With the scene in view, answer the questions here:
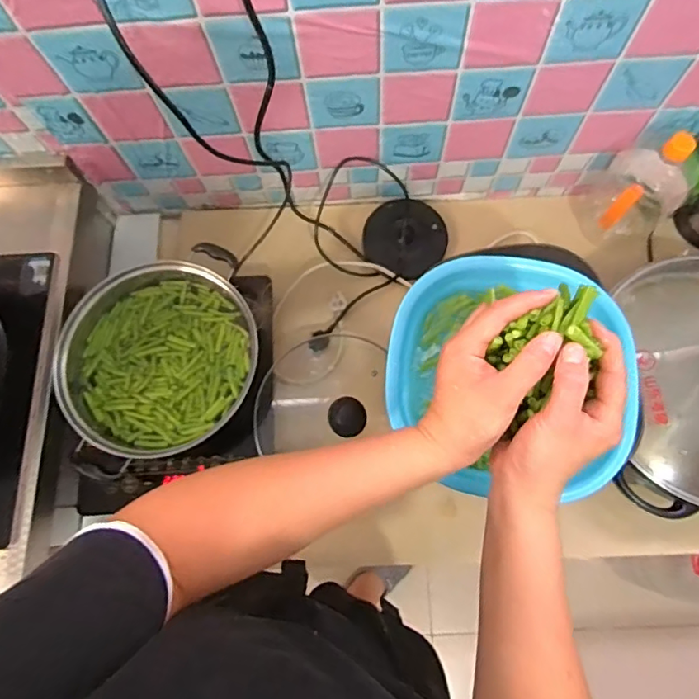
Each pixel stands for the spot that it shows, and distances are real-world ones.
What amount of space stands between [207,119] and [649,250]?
2.619 ft

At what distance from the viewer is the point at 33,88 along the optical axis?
2.134 feet

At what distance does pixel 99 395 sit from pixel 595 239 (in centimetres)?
88.3

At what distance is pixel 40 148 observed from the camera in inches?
30.33

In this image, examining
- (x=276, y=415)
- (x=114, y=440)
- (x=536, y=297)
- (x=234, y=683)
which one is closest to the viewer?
(x=234, y=683)

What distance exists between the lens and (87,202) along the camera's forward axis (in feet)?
2.791

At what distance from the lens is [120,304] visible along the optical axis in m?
0.807

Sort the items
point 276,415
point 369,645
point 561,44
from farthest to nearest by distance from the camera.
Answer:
point 276,415 > point 561,44 > point 369,645

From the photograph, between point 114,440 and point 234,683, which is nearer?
point 234,683

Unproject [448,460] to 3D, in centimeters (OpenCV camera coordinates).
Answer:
(7.0, 7.7, 37.8)

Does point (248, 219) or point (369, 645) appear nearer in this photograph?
point (369, 645)

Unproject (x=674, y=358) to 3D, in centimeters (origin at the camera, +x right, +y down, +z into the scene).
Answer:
(53.2, 1.1, 86.1)

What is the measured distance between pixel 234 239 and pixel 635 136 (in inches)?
27.65

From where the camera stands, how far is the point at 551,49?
611 millimetres

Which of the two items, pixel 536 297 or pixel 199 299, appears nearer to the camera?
pixel 536 297

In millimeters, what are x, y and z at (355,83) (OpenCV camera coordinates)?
(7, -351, 662)

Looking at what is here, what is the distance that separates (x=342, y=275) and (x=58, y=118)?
477 mm

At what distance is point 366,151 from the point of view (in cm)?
81.1

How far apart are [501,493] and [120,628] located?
10.08 inches

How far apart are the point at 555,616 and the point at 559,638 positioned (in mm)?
14

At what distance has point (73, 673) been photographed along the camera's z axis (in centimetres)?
26.6

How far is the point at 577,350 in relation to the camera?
0.360m

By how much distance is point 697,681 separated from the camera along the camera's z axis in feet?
5.214
